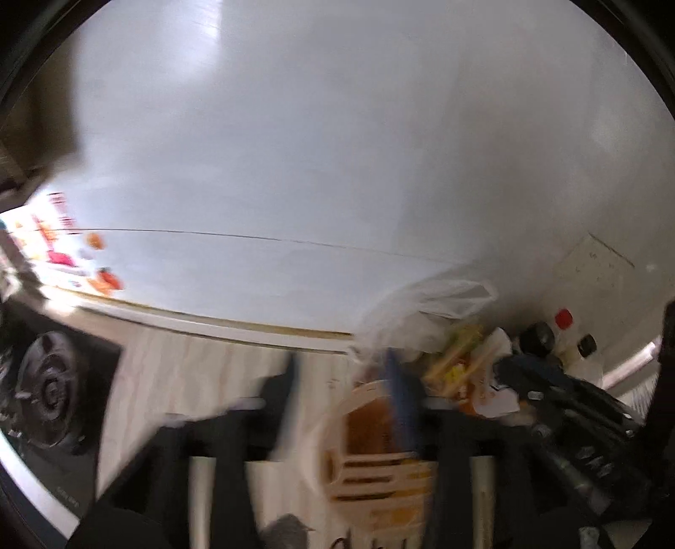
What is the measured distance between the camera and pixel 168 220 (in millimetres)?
239

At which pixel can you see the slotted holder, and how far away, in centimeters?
(380, 473), 16.2 centimeters

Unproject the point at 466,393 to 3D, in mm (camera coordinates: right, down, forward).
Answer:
(176, 148, 307)

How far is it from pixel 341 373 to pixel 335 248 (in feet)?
0.760

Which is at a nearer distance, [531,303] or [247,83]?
[247,83]

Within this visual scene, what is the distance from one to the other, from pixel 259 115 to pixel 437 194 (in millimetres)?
172

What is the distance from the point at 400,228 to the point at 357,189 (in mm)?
62

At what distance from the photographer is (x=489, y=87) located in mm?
132

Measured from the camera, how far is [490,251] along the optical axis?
0.890 ft

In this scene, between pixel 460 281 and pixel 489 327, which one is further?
pixel 489 327

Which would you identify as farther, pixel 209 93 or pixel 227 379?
pixel 227 379

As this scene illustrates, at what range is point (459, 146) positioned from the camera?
0.590 feet

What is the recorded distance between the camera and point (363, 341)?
0.388m

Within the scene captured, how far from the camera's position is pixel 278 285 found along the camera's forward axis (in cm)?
32.6

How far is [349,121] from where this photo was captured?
0.563 ft

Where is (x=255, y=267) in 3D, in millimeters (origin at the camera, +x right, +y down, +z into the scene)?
(-102, -23, 300)

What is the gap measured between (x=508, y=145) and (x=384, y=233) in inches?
6.16

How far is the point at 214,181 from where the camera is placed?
20.8cm
